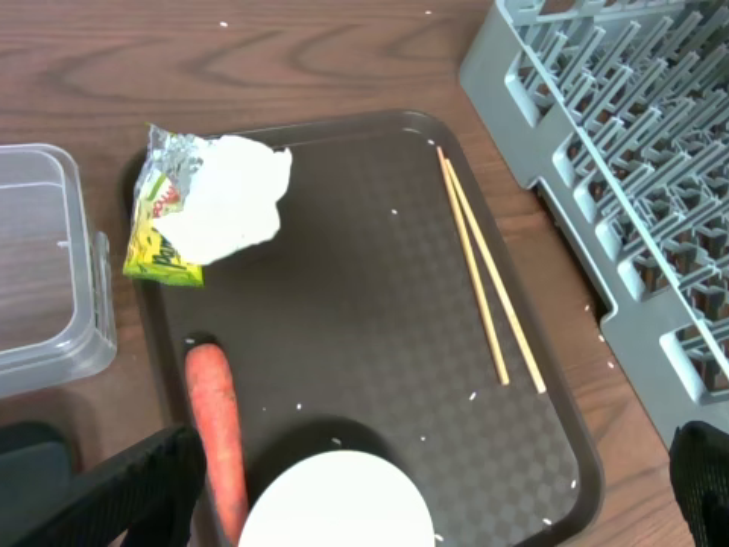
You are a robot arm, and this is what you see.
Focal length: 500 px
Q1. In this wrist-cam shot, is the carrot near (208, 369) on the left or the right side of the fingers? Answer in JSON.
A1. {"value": "left"}

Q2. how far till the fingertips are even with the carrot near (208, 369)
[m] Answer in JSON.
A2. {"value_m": 0.201}

